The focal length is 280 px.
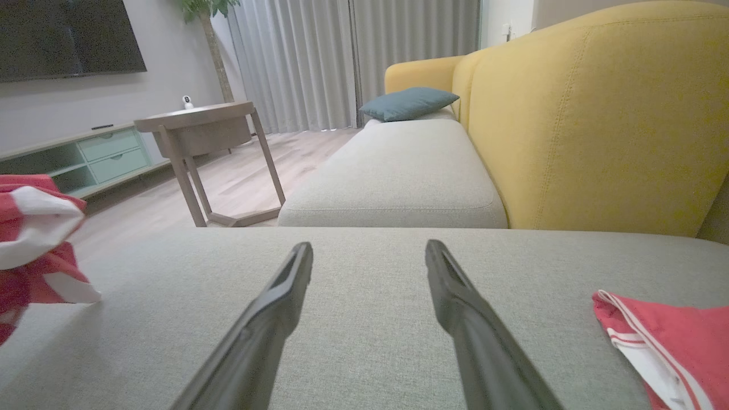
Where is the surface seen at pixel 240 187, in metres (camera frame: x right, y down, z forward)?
(-0.899, -0.290, 2.012)

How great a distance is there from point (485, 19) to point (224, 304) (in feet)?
11.206

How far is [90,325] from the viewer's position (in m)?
0.336

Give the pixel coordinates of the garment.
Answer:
[33, 250]

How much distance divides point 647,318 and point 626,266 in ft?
0.395

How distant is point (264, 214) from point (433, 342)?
133.8cm

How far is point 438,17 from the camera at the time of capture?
3.065 meters

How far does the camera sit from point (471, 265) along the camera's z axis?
0.353 meters

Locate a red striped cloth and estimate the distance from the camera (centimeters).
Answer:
[667,336], 21.3 centimeters

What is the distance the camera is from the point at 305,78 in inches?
143.25

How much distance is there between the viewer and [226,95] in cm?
322.0

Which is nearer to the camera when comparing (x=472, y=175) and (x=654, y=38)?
(x=654, y=38)

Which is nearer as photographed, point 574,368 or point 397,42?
point 574,368

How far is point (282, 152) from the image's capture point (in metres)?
2.944

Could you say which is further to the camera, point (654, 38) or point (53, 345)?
point (654, 38)

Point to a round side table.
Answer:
(200, 126)

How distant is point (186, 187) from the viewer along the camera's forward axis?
104.4 cm

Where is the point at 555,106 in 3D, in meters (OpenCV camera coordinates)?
(0.315, -0.200, 0.456)

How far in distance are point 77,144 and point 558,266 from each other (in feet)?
8.466

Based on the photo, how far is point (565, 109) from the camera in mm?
444
